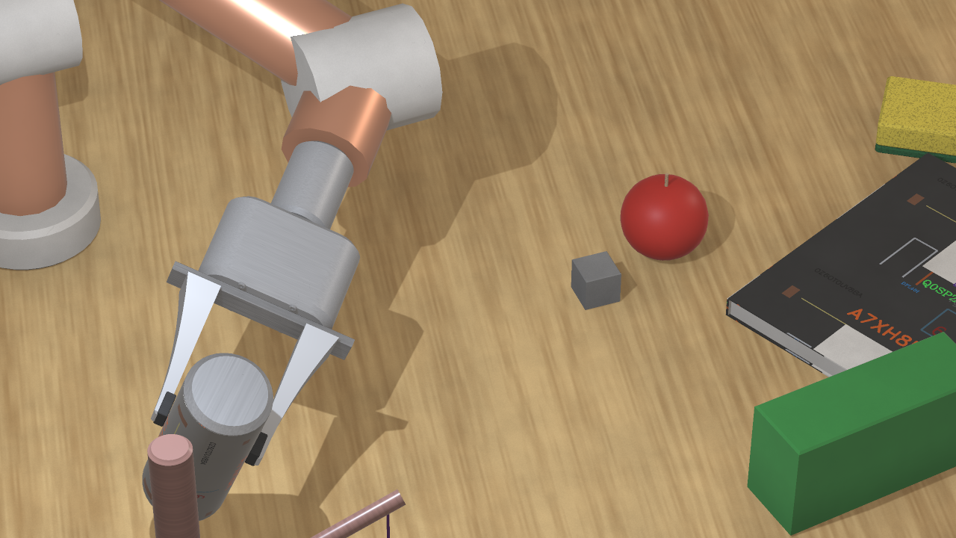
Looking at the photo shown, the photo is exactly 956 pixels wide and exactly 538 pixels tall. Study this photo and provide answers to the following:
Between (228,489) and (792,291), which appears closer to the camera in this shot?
(228,489)

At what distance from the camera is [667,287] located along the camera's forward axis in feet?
6.584

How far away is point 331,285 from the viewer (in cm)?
177.8

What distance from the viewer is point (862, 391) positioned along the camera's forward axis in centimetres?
181.9

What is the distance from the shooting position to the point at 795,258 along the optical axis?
2006 mm

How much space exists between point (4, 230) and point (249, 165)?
7.96 inches

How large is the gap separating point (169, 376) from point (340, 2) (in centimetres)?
60.6

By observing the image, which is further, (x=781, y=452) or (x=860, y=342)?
(x=860, y=342)

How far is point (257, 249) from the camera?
1773 millimetres

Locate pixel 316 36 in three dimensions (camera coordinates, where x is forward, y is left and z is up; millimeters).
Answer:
(1850, 104, 149)

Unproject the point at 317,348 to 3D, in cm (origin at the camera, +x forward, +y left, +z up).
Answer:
(176.2, 9.8, -4.9)

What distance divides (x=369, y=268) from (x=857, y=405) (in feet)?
1.274

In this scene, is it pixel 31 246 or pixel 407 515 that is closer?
pixel 407 515

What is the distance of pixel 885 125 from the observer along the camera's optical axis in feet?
6.907

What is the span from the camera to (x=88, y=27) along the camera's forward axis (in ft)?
7.343

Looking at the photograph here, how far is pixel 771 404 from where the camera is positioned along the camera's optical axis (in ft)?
5.936

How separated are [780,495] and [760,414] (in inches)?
2.16
